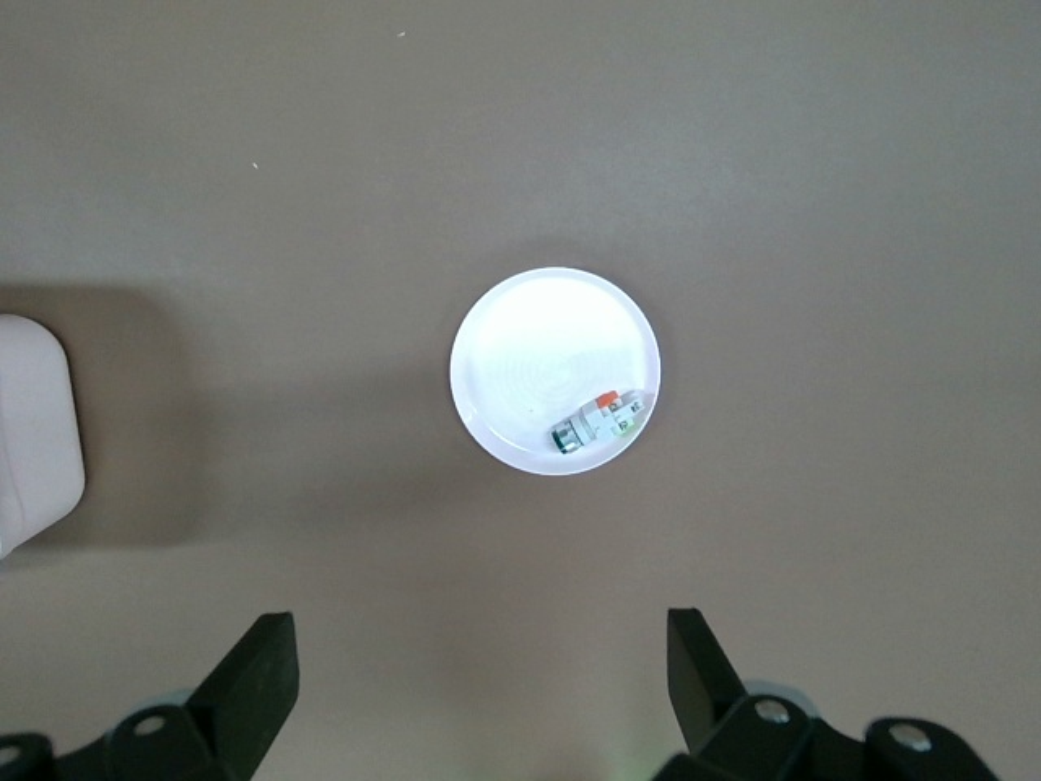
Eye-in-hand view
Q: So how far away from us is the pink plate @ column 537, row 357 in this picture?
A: 54.4cm
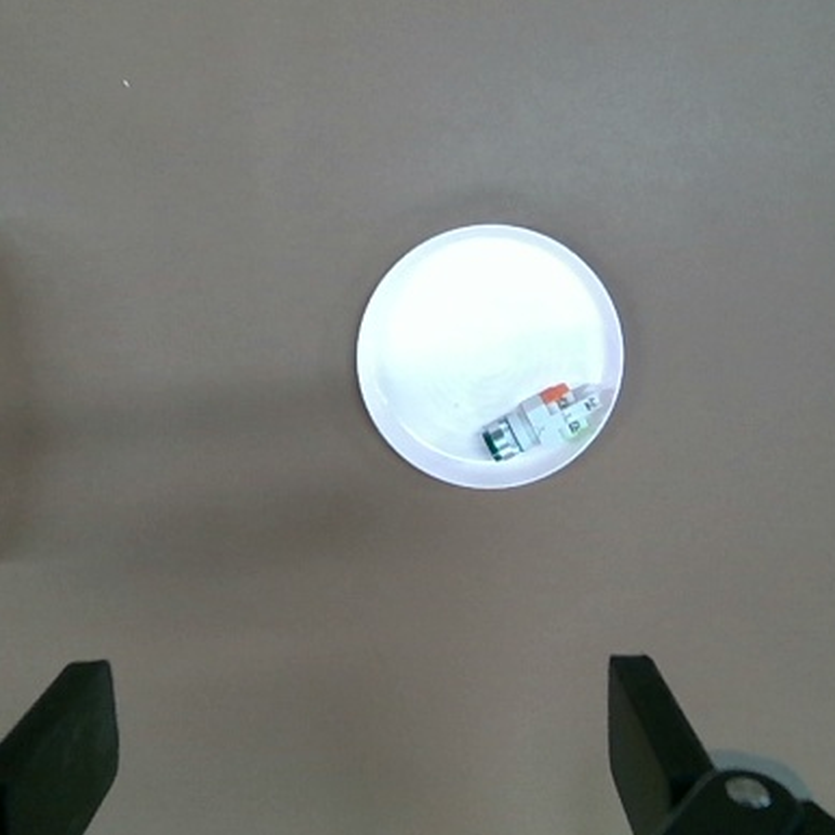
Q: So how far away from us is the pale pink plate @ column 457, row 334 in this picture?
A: 57.5cm
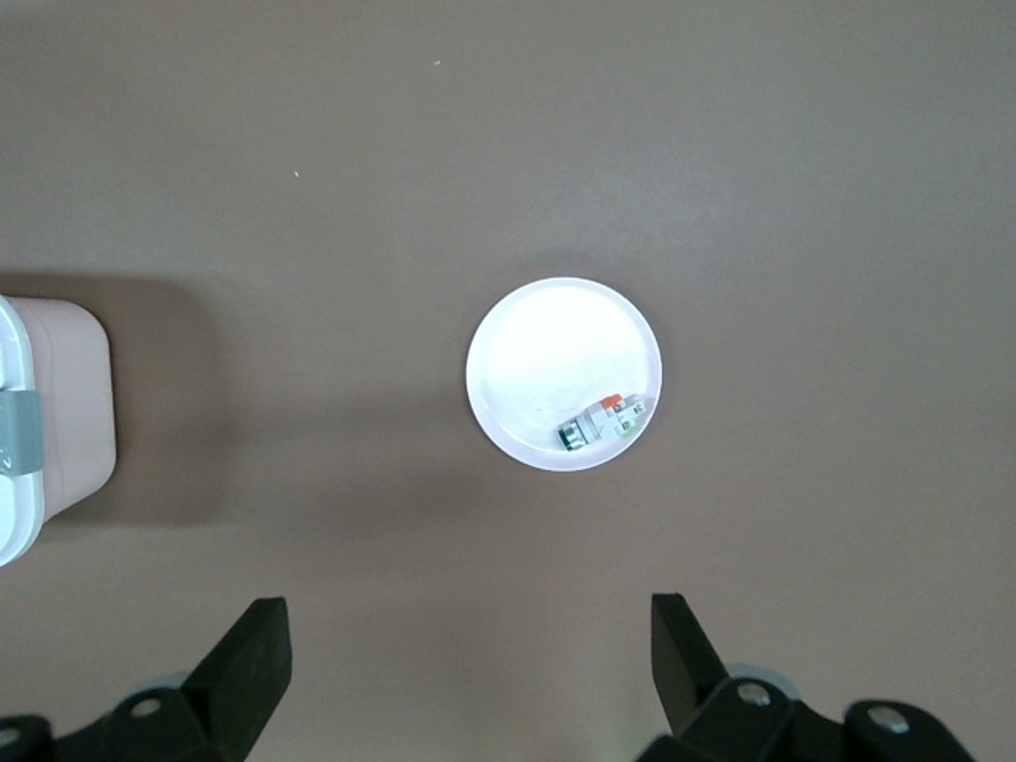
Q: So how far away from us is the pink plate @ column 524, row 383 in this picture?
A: 58.0cm
